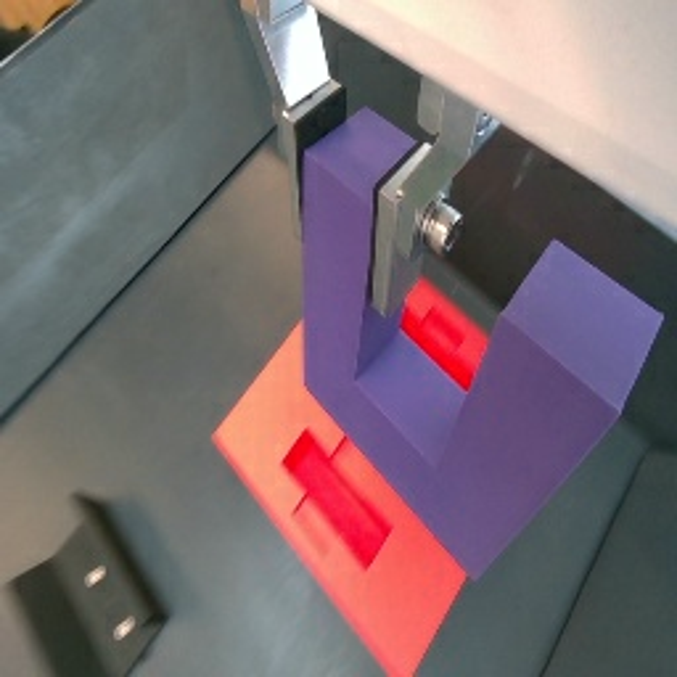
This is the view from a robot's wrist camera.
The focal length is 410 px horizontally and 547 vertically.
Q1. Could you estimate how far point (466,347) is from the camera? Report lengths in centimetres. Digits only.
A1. 40.1

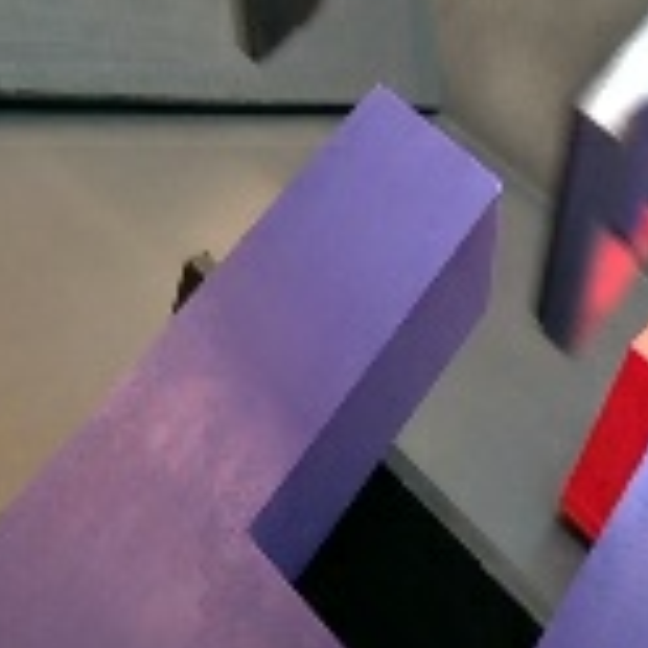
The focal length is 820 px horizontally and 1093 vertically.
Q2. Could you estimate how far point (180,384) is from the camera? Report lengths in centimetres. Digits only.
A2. 13.2

